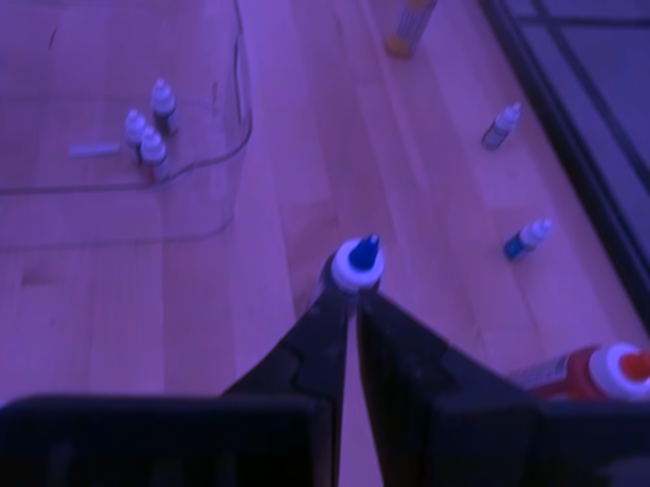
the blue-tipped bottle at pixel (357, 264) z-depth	23.9 cm
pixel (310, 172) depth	37.5 cm
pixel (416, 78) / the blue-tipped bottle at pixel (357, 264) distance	29.8 cm
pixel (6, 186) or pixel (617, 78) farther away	pixel (617, 78)
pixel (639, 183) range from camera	172.6 cm
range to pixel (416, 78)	46.1 cm
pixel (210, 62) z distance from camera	41.9 cm
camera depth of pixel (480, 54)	49.9 cm
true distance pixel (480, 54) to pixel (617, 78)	202.5 cm
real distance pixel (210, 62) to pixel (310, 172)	15.7 cm
